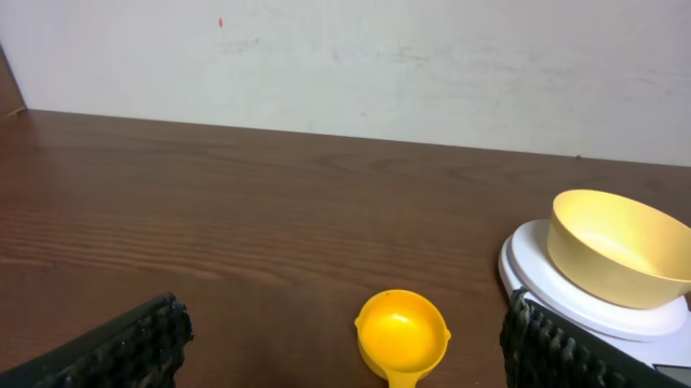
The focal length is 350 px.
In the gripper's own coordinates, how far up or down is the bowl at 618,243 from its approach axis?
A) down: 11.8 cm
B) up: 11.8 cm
A)
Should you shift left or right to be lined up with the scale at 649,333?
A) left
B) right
B)
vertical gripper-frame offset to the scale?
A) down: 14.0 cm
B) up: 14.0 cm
A)
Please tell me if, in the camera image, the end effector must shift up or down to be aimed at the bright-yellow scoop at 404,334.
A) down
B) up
A)
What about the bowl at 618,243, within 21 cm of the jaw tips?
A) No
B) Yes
A)
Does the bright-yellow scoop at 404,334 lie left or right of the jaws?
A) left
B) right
B)
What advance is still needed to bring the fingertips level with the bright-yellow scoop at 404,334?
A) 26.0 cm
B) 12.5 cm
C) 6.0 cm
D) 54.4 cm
B)
